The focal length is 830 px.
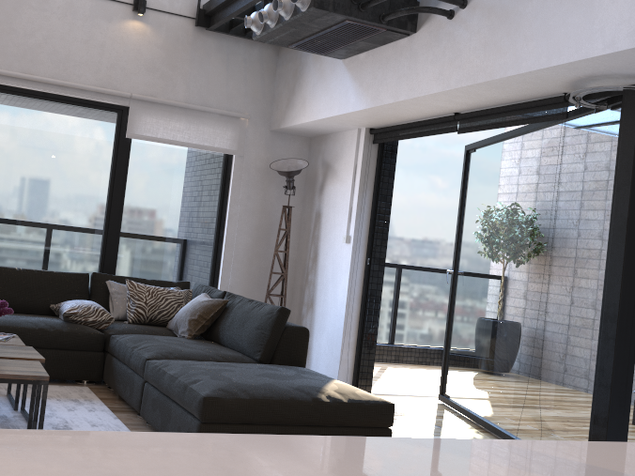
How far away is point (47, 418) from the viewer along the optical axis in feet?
14.1

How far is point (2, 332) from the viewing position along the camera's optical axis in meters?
5.14

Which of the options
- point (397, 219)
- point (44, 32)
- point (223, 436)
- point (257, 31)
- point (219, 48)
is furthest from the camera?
point (397, 219)

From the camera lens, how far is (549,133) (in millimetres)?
5279

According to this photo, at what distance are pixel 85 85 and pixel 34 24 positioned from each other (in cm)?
60

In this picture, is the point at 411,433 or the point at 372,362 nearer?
the point at 411,433

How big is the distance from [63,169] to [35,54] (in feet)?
3.00

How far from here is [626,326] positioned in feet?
13.9

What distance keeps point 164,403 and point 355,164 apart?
3.00 meters

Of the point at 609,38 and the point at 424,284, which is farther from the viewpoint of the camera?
the point at 424,284

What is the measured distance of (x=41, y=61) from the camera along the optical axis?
6355 millimetres

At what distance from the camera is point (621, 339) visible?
4226 mm

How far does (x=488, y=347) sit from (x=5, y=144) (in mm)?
3933

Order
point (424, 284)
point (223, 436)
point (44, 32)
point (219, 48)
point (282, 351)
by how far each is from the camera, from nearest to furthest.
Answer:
1. point (223, 436)
2. point (282, 351)
3. point (44, 32)
4. point (219, 48)
5. point (424, 284)

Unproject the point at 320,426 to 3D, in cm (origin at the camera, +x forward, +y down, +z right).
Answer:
(393, 88, 1)

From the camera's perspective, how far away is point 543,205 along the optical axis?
526cm

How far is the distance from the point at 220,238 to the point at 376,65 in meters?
2.24

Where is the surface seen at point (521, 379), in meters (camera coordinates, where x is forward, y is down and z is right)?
(5.29, 0.88, 1.27)

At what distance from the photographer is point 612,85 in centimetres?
412

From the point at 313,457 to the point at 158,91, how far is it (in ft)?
19.3

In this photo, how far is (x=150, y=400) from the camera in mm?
4366

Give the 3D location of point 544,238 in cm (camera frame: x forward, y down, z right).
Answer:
(519, 0, 139)
